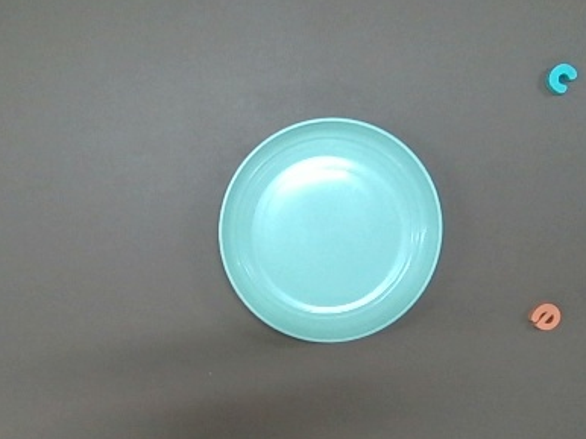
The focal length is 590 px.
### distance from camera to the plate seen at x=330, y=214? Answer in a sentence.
The plate seen at x=330, y=214 has a depth from the camera of 0.536 meters.

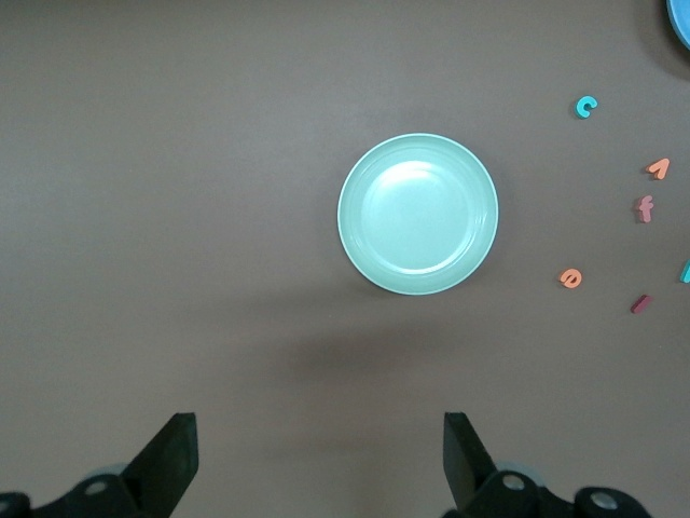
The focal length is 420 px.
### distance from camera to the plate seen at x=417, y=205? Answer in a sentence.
The plate seen at x=417, y=205 has a depth from the camera of 0.529 meters.

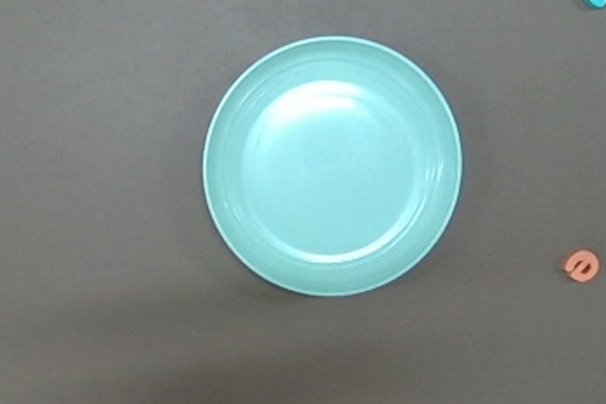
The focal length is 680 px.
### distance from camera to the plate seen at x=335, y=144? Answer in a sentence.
The plate seen at x=335, y=144 has a depth from the camera of 0.533 meters.

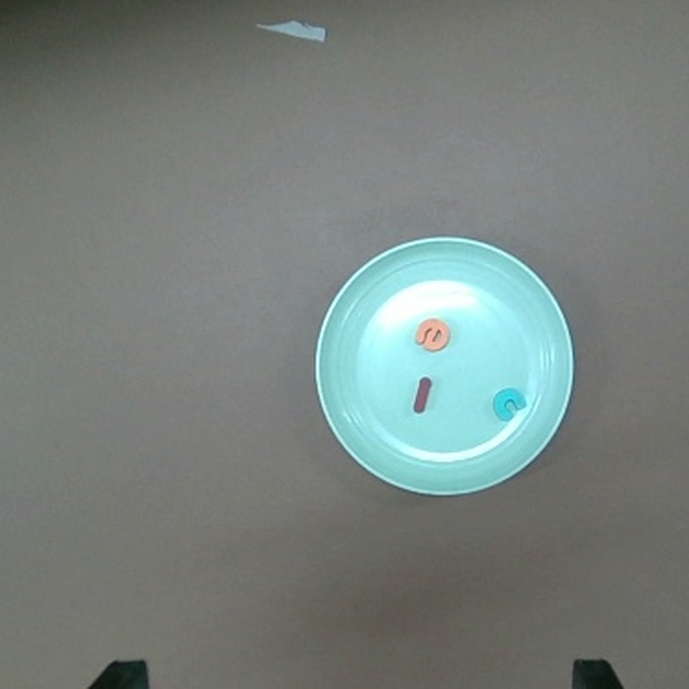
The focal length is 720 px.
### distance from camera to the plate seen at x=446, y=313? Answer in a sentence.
The plate seen at x=446, y=313 has a depth from the camera of 0.564 meters.

